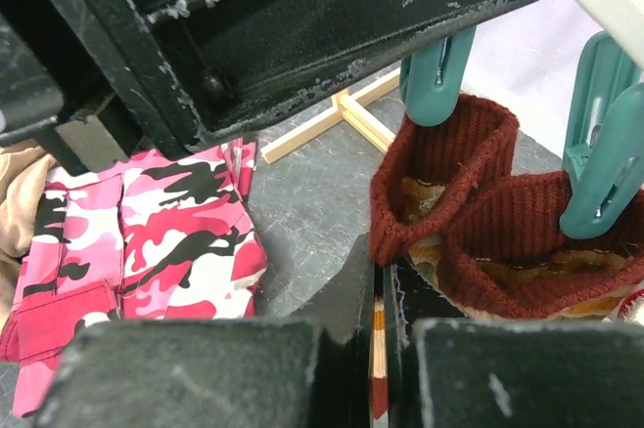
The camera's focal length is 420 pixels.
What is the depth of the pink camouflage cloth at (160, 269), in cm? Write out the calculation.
Real size ~ 28.1 cm
Edges: (15, 297), (263, 250)
Size in the image = sqrt((263 - 15)**2 + (297 - 250)**2) = 252 px
Distance from the camera = focal length * real size / size in the image = 420 * 28.1 / 252 = 46.8 cm
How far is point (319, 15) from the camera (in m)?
0.081
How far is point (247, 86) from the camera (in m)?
0.084
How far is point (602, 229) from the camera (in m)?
0.123
